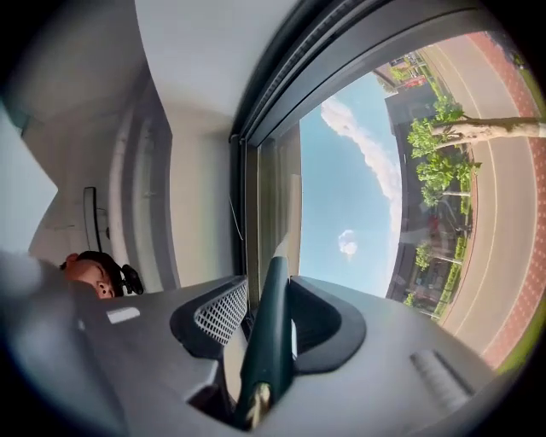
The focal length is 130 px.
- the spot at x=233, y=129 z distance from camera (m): 0.420
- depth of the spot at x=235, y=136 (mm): 434
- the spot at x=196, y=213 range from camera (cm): 49.0
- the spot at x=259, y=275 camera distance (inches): 20.8
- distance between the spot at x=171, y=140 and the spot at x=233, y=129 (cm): 27.3
